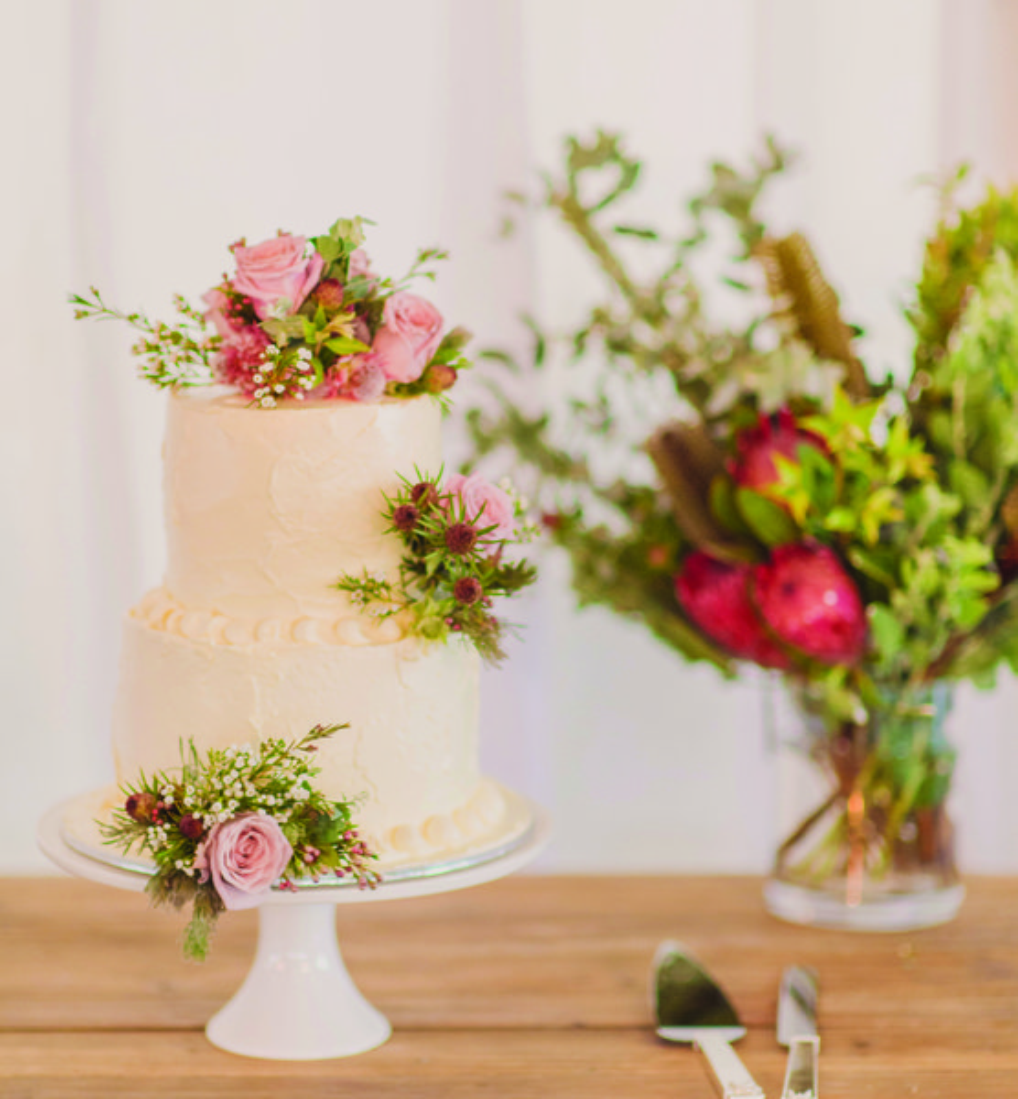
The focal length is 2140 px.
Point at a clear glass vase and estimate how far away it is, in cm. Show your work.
Location: (865, 814)
Endpoints: (863, 929), (876, 700)
Apparent size = √((876 − 863)² + (929 − 700)²) = 229 px
Actual size ≈ 16.0 cm
Distance from the camera = focal length × actual size ÷ apparent size = 2140 × 16.0 ÷ 229 = 149.5 cm
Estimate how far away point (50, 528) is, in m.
1.798
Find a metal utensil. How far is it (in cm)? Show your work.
Location: (799, 1032)
Endpoints: (797, 966), (801, 1098)
Apparent size = √((801 − 797)² + (1098 − 966)²) = 132 px
Actual size ≈ 8.0 cm
Distance from the camera = focal length × actual size ÷ apparent size = 2140 × 8.0 ÷ 132 = 129.7 cm
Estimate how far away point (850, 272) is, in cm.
183.0
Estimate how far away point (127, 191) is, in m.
1.754
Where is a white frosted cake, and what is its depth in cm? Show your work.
Location: (293, 618)
Endpoints: (205, 391), (403, 859)
Apparent size = √((403 − 205)² + (859 − 391)²) = 508 px
Actual size ≈ 29.5 cm
Distance from the camera = focal length × actual size ÷ apparent size = 2140 × 29.5 ÷ 508 = 124.3 cm
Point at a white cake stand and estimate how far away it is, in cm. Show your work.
Location: (306, 942)
Endpoints: (57, 865), (544, 843)
Apparent size = √((544 − 57)² + (865 − 843)²) = 487 px
Actual size ≈ 29.1 cm
Distance from the camera = focal length × actual size ÷ apparent size = 2140 × 29.1 ÷ 487 = 127.9 cm
